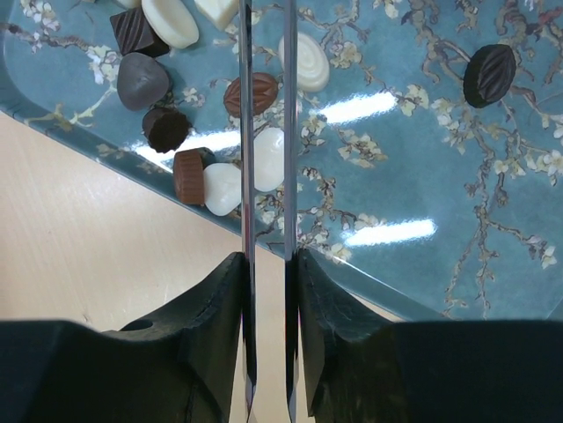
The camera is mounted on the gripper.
Prompt: To back away from the tray at [431, 194], should the gripper move toward the right or left side of the image?
Response: left

Prompt: Should the operator aim the camera further right or left to push the tray at [431, 194] out of the frame sooner?
Response: left

